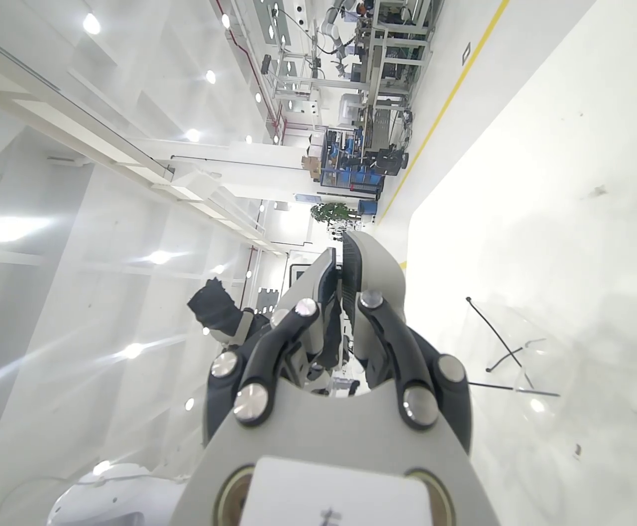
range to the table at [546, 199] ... 22.9cm.
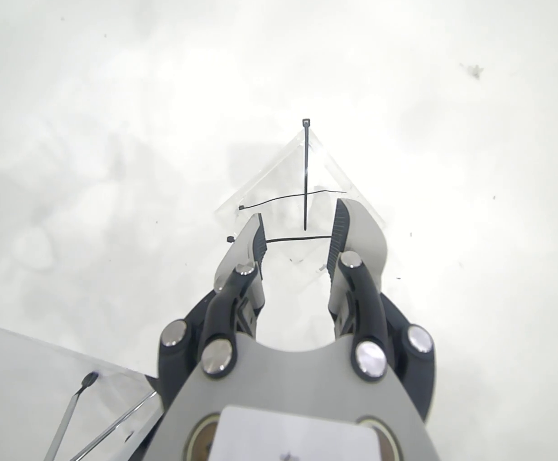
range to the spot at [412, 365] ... 6.5cm.
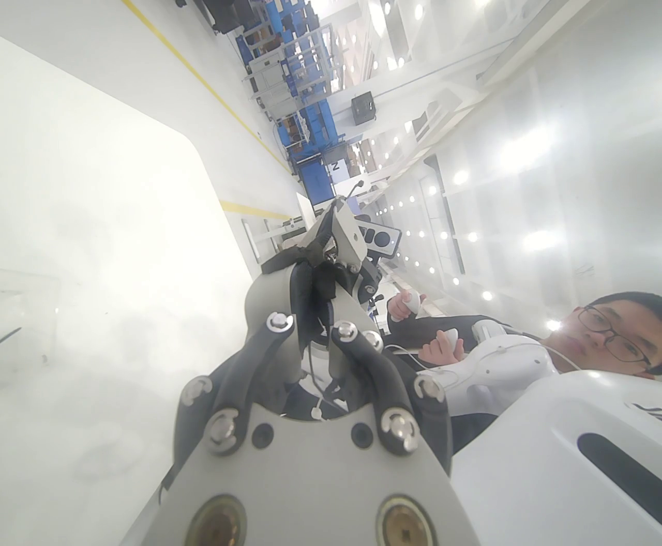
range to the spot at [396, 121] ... 484.3cm.
